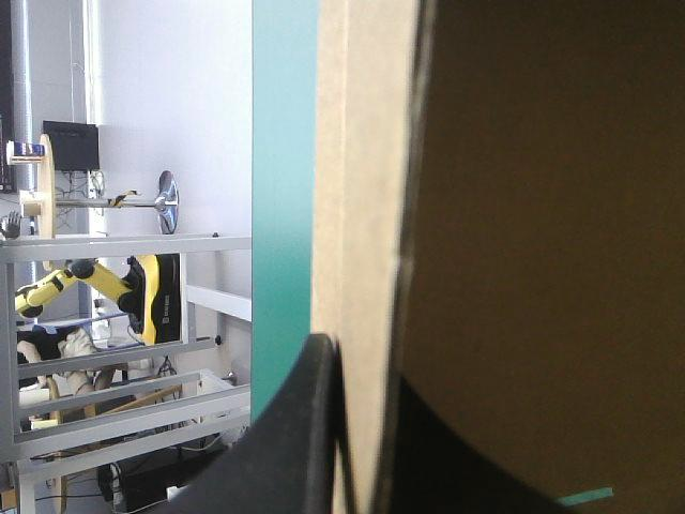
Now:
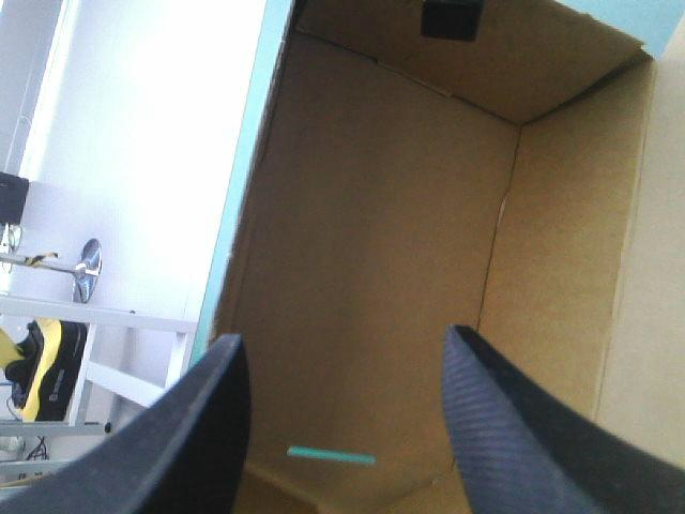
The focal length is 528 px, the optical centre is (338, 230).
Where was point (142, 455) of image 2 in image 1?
on the gripper
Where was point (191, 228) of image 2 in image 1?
[252, 145]
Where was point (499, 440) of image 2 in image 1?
on the gripper
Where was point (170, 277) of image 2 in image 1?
[243, 197]
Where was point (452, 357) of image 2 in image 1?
on the gripper
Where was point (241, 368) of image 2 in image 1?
on the gripper
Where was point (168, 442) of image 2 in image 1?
on the gripper
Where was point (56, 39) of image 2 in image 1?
out of view
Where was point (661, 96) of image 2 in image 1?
out of view
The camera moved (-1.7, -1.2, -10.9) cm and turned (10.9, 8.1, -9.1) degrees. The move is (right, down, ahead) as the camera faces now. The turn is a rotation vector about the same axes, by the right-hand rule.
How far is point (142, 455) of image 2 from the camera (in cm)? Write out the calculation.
In image 1: it moves with the camera, so can't triangulate
Depth by eye ≈ 7.2 cm
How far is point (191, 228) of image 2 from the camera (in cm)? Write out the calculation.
In image 1: (252, 145)
Lens distortion: small
With the camera's turn undone = (252, 145) rotated by (-10.9, -8.1, 9.1) degrees = (182, 226)
Parallax in x = 182 − 191 = -9 px, too small to triangulate
Depth by eye ≈ 296.8 cm
